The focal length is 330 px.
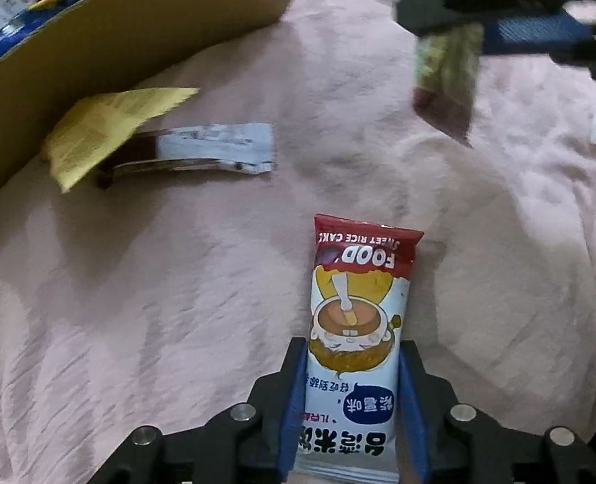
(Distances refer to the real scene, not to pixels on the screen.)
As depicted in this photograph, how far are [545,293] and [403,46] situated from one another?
16.9 cm

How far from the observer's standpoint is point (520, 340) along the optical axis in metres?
0.114

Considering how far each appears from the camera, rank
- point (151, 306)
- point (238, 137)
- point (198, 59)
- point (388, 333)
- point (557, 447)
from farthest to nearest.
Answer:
point (198, 59), point (238, 137), point (151, 306), point (388, 333), point (557, 447)

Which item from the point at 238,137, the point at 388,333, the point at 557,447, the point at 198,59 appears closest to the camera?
the point at 557,447

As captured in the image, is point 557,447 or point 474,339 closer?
point 557,447

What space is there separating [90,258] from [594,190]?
11.16 inches

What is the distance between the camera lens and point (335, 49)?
17.6cm

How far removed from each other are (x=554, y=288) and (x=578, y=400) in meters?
0.059

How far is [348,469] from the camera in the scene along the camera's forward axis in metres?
0.096

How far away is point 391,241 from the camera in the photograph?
118 millimetres

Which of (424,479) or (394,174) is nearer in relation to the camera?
(424,479)

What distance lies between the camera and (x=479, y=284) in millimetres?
123

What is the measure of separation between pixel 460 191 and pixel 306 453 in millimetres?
128

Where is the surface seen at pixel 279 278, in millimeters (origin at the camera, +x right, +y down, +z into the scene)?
(-8, 14, 134)

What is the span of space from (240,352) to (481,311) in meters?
0.098

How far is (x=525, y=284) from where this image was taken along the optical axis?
0.403 ft

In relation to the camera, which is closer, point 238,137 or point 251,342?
point 251,342

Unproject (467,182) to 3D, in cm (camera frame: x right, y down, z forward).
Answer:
(7.8, -2.9, 14.2)

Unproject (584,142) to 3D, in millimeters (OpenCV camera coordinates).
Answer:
(190, -74, 159)

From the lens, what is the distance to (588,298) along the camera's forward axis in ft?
0.397

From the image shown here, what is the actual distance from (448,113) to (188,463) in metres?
0.115

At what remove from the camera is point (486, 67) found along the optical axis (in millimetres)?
175

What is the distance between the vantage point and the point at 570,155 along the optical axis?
0.519ft
